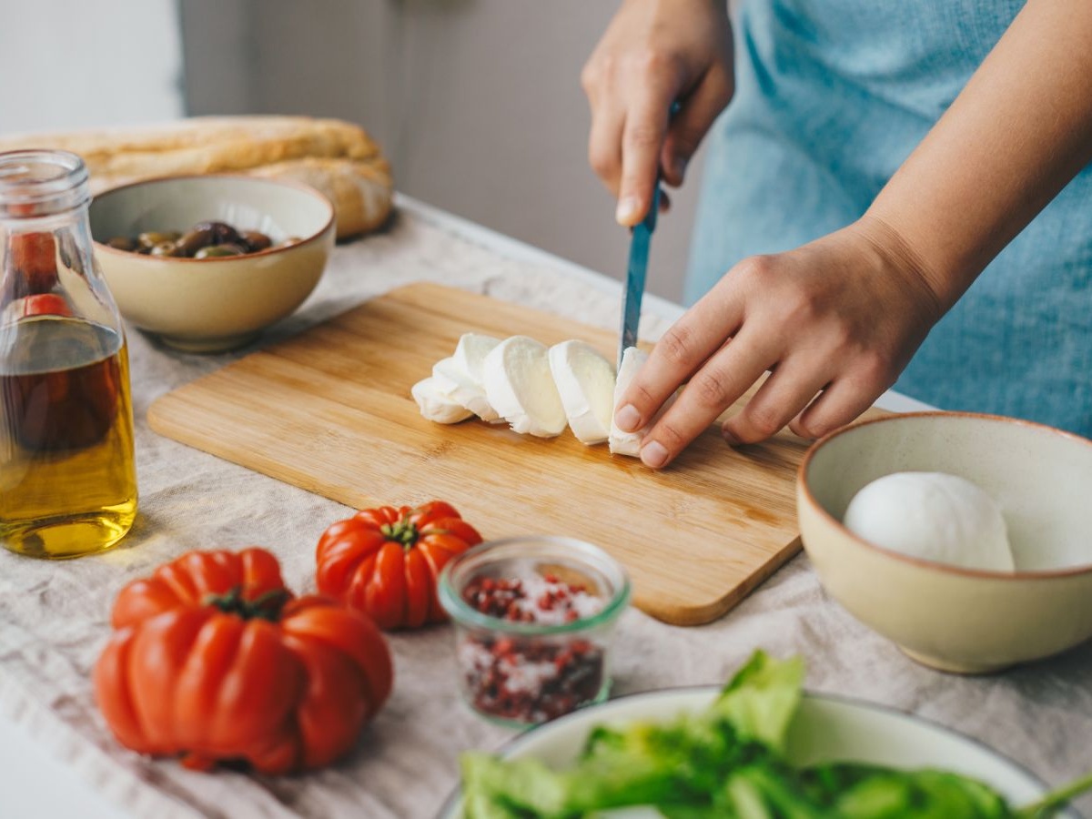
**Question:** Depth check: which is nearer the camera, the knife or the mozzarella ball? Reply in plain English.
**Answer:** Between the knife and the mozzarella ball, the lens is nearest to the mozzarella ball.

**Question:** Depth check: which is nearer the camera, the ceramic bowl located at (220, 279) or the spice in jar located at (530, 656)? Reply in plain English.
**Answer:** Between the ceramic bowl located at (220, 279) and the spice in jar located at (530, 656), the lens is nearest to the spice in jar.

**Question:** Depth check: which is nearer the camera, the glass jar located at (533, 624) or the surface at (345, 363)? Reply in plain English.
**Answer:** Between the glass jar located at (533, 624) and the surface at (345, 363), the lens is nearest to the glass jar located at (533, 624).

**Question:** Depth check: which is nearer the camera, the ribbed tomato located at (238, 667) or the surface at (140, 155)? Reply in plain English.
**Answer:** Between the ribbed tomato located at (238, 667) and the surface at (140, 155), the lens is nearest to the ribbed tomato located at (238, 667).

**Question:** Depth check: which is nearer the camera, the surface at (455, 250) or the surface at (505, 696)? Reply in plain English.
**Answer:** Between the surface at (455, 250) and the surface at (505, 696), the lens is nearest to the surface at (505, 696).

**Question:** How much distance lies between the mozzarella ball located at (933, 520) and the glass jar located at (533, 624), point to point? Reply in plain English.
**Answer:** The straight-line distance between the mozzarella ball located at (933, 520) and the glass jar located at (533, 624) is 6.2 inches.

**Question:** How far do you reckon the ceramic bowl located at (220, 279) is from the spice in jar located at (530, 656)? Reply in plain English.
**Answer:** The estimated distance from the spice in jar located at (530, 656) to the ceramic bowl located at (220, 279) is 15.0 inches.

